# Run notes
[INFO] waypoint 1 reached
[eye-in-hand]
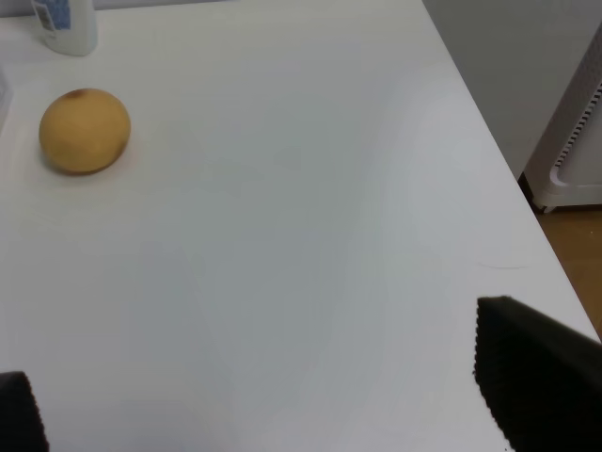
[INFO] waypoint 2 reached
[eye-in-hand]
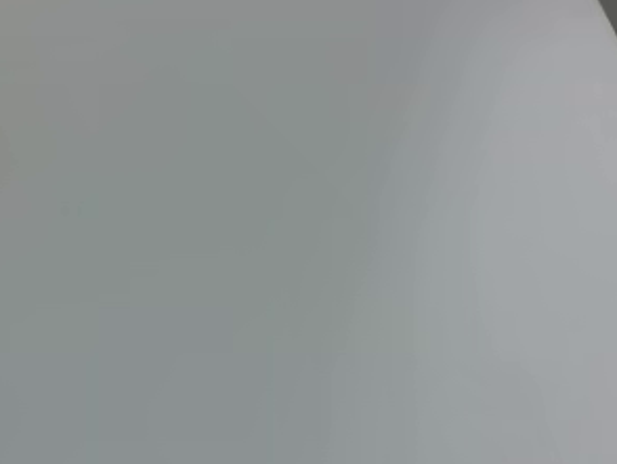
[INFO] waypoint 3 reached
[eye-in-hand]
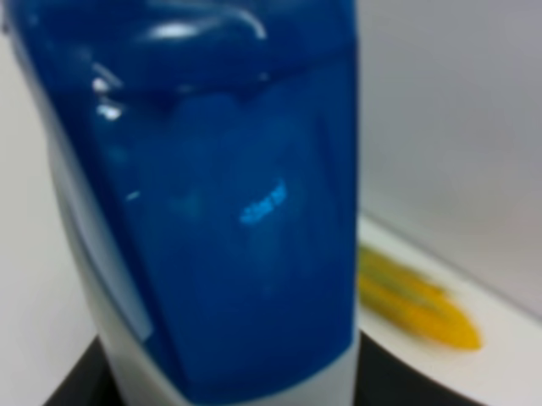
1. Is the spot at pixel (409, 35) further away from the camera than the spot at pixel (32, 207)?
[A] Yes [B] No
B
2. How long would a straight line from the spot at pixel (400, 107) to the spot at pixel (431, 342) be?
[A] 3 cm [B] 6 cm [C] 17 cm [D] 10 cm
C
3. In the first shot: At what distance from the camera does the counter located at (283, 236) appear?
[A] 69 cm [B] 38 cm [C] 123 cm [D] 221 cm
B
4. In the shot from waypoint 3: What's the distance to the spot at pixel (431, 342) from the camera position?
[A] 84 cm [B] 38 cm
B
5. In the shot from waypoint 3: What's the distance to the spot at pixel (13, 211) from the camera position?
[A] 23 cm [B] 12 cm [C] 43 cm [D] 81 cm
C
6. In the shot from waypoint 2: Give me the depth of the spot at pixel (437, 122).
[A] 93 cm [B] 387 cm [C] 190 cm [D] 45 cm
D
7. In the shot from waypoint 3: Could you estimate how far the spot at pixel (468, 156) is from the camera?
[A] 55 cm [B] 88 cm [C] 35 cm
C
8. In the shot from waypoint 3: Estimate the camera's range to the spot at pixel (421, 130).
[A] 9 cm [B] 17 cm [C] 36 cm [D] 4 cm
C
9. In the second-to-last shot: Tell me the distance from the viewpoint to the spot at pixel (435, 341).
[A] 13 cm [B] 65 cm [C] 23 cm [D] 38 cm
D
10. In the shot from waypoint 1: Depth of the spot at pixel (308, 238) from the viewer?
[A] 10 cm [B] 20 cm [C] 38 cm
C
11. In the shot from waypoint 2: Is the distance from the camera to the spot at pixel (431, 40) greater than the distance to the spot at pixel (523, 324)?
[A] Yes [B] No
A
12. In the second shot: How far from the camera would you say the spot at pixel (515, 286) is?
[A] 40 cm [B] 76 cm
A
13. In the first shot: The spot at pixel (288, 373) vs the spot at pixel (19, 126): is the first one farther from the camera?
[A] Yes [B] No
B
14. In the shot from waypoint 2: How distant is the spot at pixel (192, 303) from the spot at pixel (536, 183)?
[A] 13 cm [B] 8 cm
A
